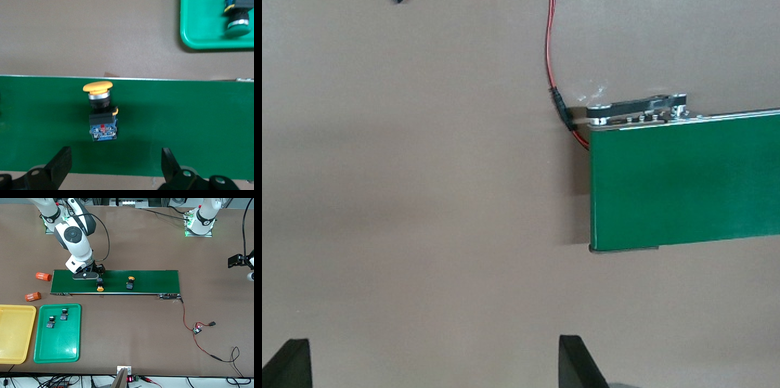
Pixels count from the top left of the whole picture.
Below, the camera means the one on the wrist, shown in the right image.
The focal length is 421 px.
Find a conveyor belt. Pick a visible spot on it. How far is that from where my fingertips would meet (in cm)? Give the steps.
Where the fingertips would meet: pixel (437, 346), depth ≈ 16.4 cm
Conveyor belt: pixel (699, 185), depth ≈ 48.6 cm
Ahead = object depth − fingertip depth = 48.6 − 16.4 = 32.2 cm
Right of the fingertips ≈ 28.5 cm
Down from the fingertips ≈ -6.6 cm
Distance = √(ahead² + right² + down²) = √(32.2² + 28.5² + (-6.6)²) = 43.5 cm
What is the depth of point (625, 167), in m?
0.481
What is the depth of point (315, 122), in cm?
53.3
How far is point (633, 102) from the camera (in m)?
0.475
